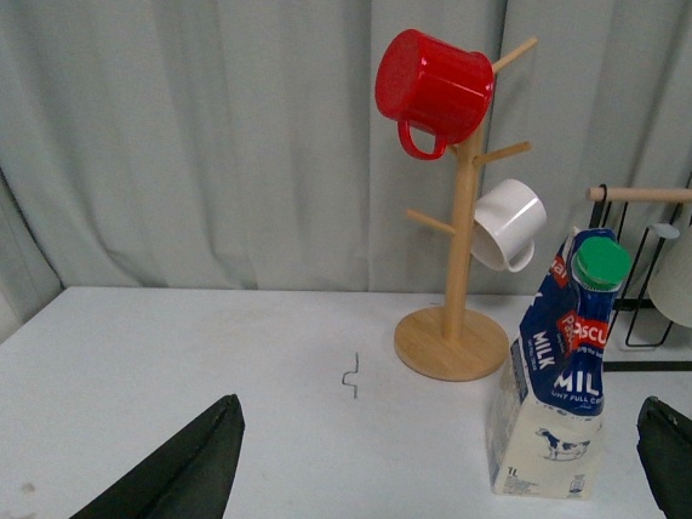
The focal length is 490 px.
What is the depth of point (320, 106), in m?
0.481
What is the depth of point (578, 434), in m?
0.317
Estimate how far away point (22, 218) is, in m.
0.562
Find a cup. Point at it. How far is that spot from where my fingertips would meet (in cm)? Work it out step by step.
Where the fingertips would meet: at (430, 400), depth ≈ 10.2 cm
Cup: at (434, 85), depth ≈ 34.9 cm
Ahead = object depth - fingertip depth = 34.9 - 10.2 = 24.7 cm
Right of the fingertips ≈ 2.5 cm
Down from the fingertips ≈ -17.5 cm
Distance = √(ahead² + right² + down²) = √(24.7² + 2.5² + (-17.5)²) = 30.4 cm
